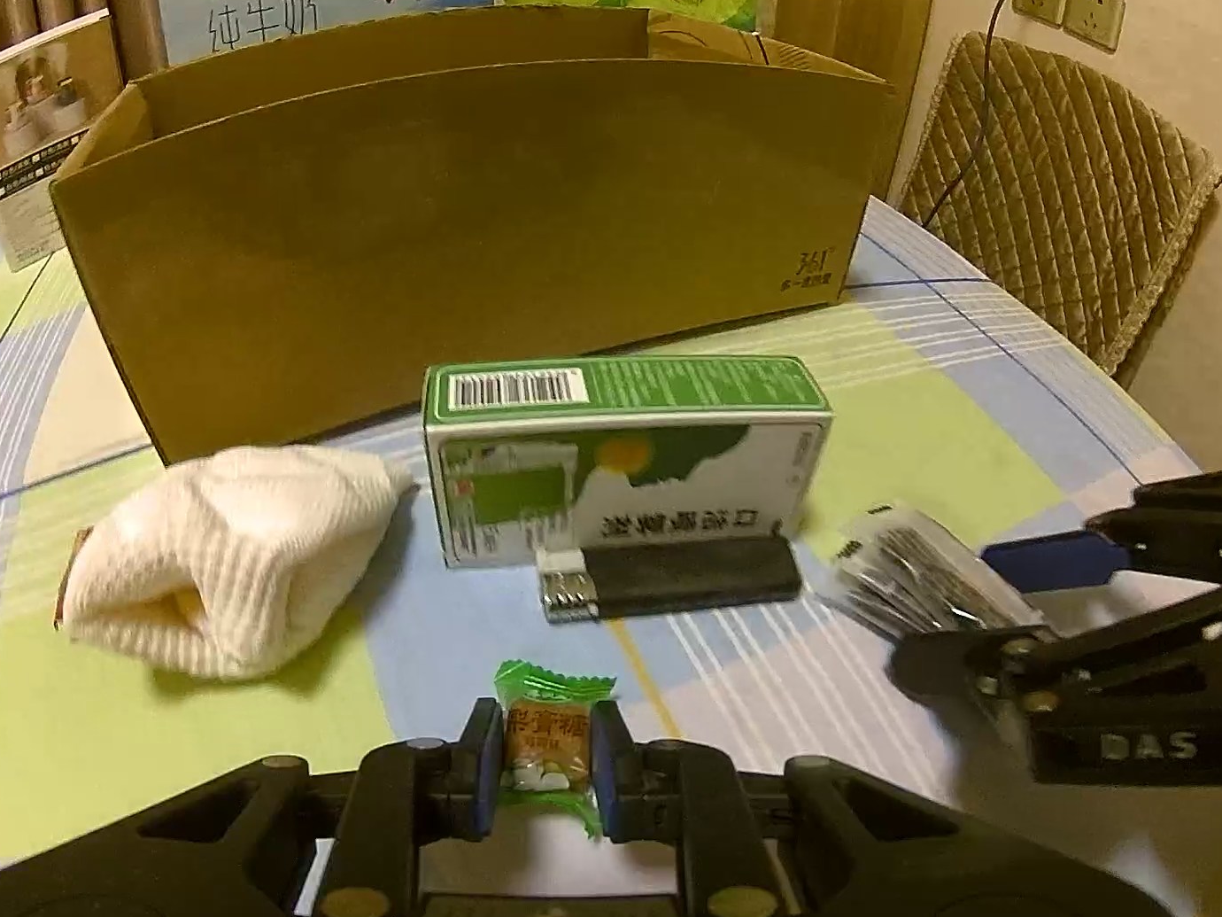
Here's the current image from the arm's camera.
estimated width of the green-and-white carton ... 6 cm
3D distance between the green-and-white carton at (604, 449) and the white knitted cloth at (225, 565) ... 10 cm
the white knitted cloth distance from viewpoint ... 15 cm
